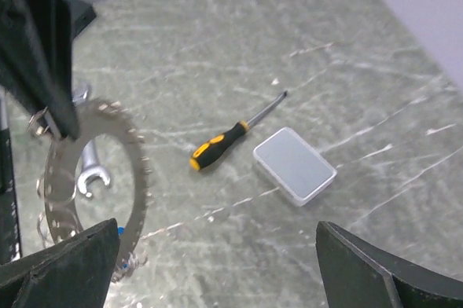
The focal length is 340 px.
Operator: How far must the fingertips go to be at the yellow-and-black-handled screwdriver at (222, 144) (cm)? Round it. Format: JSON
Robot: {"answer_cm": 35}
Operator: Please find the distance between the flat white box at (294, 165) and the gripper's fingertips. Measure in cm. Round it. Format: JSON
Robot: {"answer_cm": 34}
